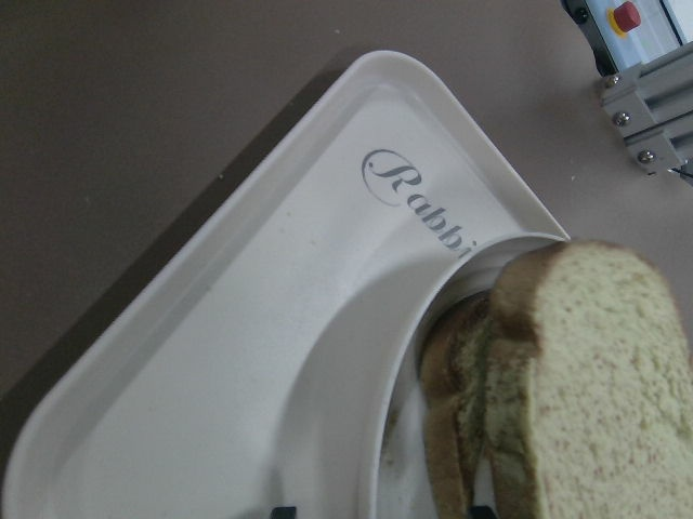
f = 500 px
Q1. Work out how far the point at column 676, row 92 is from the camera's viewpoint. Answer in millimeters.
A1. 300 mm

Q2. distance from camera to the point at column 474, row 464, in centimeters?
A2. 16.4 cm

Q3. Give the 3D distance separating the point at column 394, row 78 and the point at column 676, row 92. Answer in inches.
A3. 7.8 in

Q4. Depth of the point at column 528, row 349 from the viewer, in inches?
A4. 6.1 in

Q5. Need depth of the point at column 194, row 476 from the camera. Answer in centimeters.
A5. 14.3 cm

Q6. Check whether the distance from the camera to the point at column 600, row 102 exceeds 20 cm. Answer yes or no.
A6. Yes

